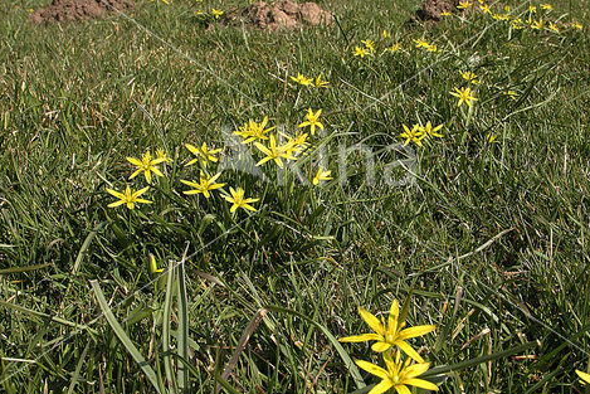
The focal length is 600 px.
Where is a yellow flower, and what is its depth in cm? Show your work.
Location: (390, 332)
Endpoints: (340, 339), (432, 331)
Size in the image = √((432 − 340)² + (339 − 331)²) = 92 px
Actual size ≈ 3.0 cm
Depth = focal length × actual size ÷ size in the image = 600 × 3.0 ÷ 92 = 19.6 cm
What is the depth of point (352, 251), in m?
0.282
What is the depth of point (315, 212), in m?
0.280
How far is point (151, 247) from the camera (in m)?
0.280
